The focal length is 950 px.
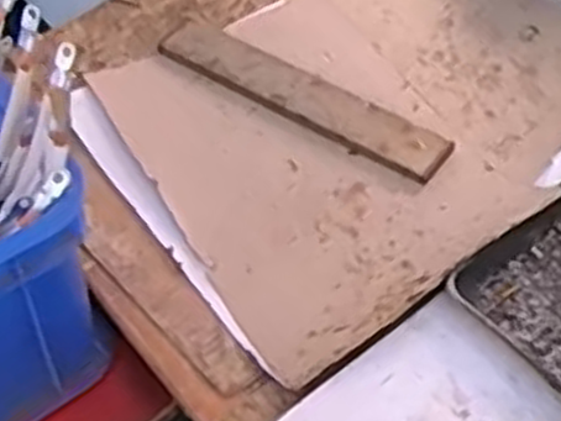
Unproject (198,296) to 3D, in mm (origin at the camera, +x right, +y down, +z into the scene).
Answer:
(-65, 68, 752)

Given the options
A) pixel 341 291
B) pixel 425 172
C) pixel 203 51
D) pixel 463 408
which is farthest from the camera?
pixel 203 51

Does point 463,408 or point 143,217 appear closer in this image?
point 463,408

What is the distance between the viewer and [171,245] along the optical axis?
2.561 feet

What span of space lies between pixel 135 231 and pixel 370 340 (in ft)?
0.760

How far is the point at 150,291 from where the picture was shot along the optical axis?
758mm

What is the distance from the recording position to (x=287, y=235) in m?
0.792

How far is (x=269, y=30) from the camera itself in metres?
0.955

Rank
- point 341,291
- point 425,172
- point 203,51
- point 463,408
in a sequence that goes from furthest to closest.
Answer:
point 203,51, point 425,172, point 341,291, point 463,408

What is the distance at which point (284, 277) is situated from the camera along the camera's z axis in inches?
29.97

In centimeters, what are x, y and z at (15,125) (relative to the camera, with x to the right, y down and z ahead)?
(-18.1, -5.8, 64.8)

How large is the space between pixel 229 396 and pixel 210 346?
4.6 cm

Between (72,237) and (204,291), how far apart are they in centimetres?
14.8

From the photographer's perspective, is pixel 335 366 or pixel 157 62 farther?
pixel 157 62

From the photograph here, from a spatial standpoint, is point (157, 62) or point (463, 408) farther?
point (157, 62)

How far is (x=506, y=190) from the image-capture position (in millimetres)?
796

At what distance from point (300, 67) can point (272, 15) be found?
10.0 cm

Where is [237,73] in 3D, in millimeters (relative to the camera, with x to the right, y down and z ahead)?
(-41, -131, 902)

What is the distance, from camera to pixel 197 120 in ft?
2.872

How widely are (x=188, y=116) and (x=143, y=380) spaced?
0.839 feet

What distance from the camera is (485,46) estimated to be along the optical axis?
3.074 feet

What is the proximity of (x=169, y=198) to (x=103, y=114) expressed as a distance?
0.121 m

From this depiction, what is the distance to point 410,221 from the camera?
79.0 centimetres
